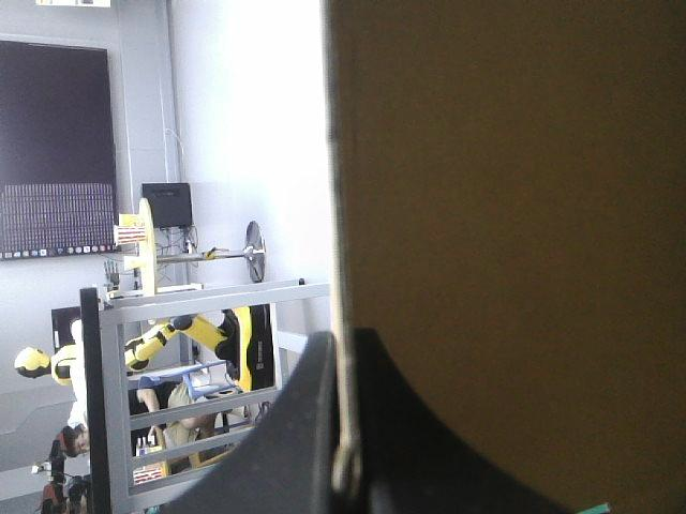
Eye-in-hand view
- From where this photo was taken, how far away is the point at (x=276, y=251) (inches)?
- Approx. 140.9 inches
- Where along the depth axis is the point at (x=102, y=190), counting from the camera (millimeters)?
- Approx. 5127 millimeters
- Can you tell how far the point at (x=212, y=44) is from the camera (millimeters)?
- Approx. 4600 millimeters
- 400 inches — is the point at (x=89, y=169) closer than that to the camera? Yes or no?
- Yes
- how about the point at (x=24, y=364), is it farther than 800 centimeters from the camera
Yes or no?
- No
